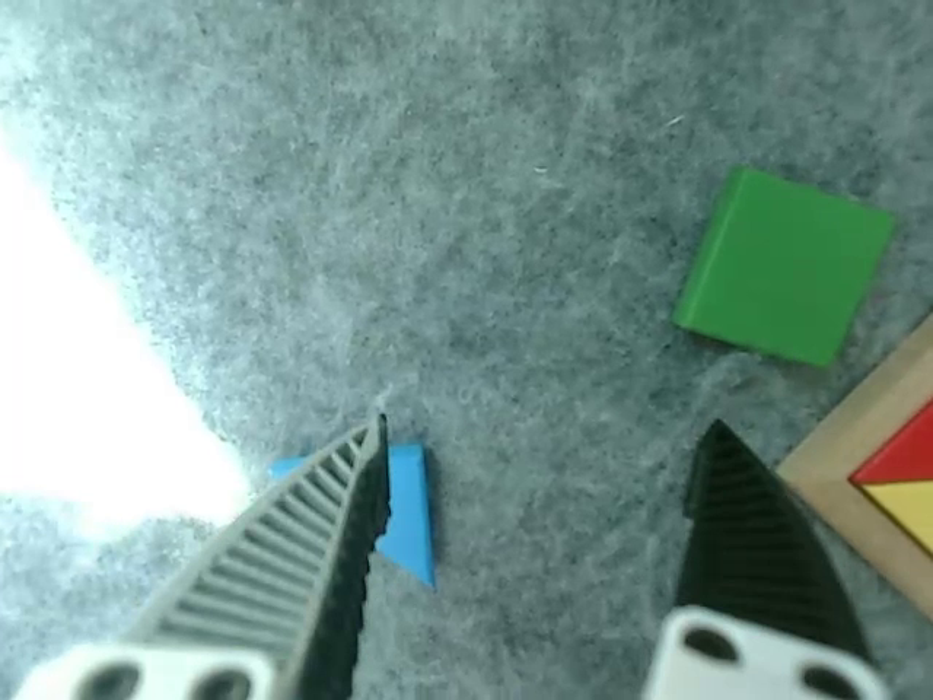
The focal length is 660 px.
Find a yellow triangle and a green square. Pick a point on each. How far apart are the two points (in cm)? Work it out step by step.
Yellow triangle: pixel (908, 499), depth ≈ 14.4 cm
Green square: pixel (789, 255), depth ≈ 13.4 cm
Gap across the image ≈ 6.0 cm
Depth gap = 14.4 − 13.4 = 1.0 cm
Total distance = √(gap across the image² + depth gap²) = √(6.0² + 1.0²) = 6.1 cm
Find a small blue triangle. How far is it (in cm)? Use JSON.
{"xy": [403, 546], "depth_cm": 15.1}
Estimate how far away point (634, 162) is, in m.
0.140
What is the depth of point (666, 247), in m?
0.145
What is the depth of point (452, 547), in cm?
16.0
